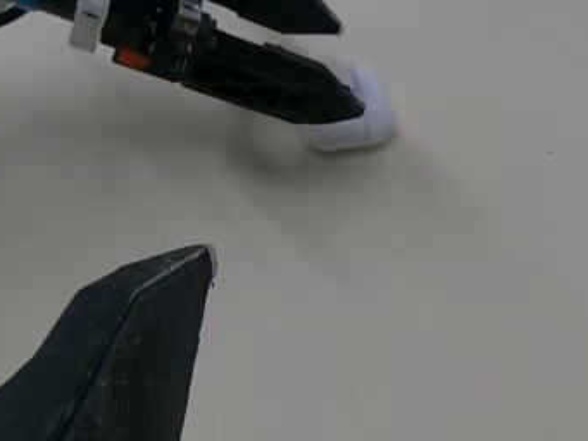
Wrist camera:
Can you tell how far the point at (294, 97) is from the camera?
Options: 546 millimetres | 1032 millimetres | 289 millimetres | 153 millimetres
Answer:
289 millimetres
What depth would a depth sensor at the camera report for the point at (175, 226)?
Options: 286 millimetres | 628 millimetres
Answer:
286 millimetres
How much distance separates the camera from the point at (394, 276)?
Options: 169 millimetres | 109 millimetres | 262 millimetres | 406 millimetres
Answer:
262 millimetres
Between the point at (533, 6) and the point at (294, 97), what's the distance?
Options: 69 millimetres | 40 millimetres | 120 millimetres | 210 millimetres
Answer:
210 millimetres
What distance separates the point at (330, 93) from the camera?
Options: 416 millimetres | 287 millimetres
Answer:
287 millimetres
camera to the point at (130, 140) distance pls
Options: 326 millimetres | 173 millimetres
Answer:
326 millimetres
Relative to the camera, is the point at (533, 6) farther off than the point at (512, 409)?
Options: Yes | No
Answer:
Yes
